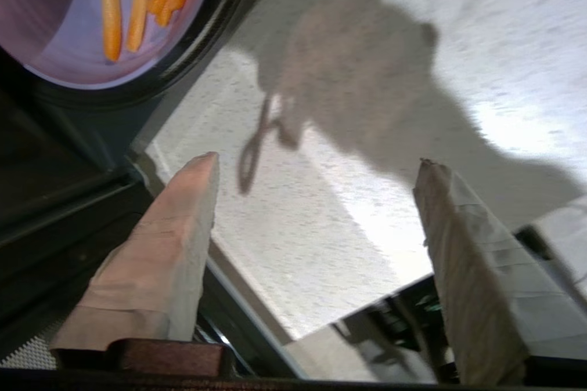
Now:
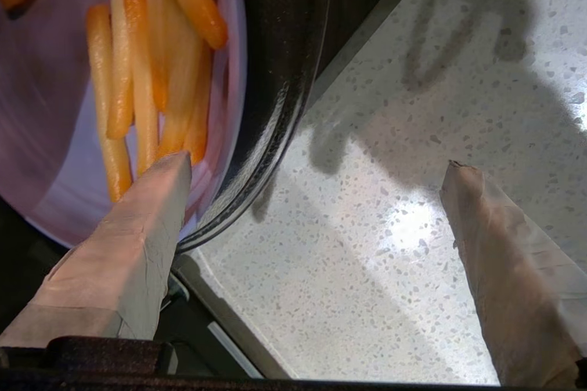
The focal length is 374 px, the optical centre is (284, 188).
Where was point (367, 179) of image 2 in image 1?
[298, 66]
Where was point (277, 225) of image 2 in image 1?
[227, 114]
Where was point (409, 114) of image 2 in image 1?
[327, 11]
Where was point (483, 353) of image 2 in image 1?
[380, 205]
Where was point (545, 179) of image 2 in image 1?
[413, 54]
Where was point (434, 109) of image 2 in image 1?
[343, 6]
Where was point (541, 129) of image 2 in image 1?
[409, 17]
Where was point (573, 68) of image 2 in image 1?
out of view
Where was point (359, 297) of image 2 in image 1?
[290, 171]
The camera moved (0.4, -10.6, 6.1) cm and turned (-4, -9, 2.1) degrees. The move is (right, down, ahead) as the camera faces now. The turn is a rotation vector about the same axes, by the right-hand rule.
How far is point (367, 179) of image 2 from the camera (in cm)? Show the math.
Match in image 1: (298, 66)
Lens distortion: small
Without the rotation = (298, 66) rotated by (4, 9, -2.1) degrees = (354, 32)
Shift in y = 32 − 179 = -147 px
Pixels from centre = 32 − 188 = -156 px
Depth = (focal length × move down − pixels from centre × move ahead) / shift = (374 × (-10.6) − (-156) × 6.1) / (-147) = (-3964.4 − (-951.6)) / (-147) = -3012.8 / (-147) = 20.5 cm
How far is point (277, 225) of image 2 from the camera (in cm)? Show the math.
Match in image 1: (227, 114)
Lens distortion: small
Without the rotation = (227, 114) rotated by (4, 9, -2.1) degrees = (283, 89)
Shift in y = 89 − 225 = -136 px
Pixels from centre = 89 − 188 = -99 px
Depth = (focal length × move down − pixels from centre × move ahead) / shift = (374 × (-10.6) − (-99) × 6.1) / (-136) = (-3964.4 − (-603.9)) / (-136) = -3360.5 / (-136) = 24.7 cm
